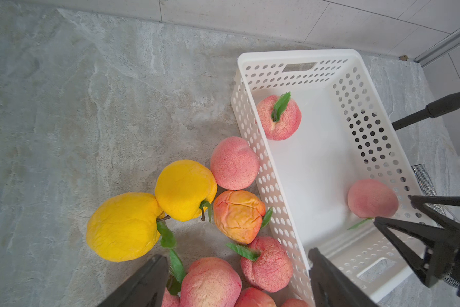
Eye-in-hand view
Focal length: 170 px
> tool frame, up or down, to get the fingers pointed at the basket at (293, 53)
up
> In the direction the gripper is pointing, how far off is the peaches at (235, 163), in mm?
125 mm
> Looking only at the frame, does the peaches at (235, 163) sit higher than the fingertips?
yes
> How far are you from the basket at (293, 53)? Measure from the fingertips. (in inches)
10.7 in
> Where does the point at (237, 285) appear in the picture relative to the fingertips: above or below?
below
